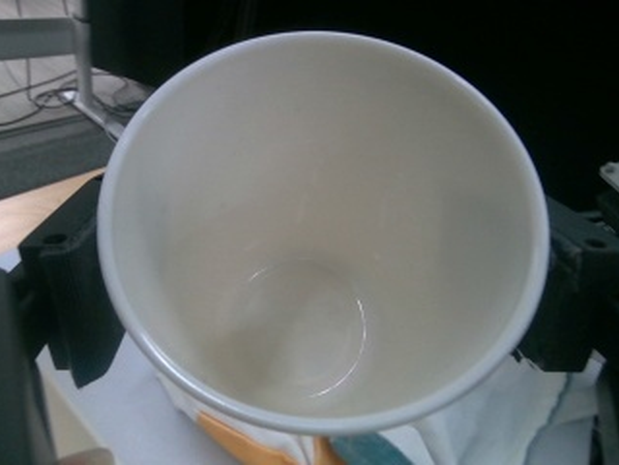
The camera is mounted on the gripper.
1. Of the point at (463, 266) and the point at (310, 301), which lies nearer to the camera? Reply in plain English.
The point at (463, 266), by the look of it.
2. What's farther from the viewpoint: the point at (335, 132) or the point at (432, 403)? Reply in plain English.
The point at (335, 132) is deeper.
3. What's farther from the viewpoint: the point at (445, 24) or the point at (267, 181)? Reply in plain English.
the point at (445, 24)
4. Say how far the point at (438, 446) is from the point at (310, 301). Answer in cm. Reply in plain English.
Roughly 25.4 cm.
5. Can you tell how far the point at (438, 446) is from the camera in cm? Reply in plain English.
Around 32.4 cm.
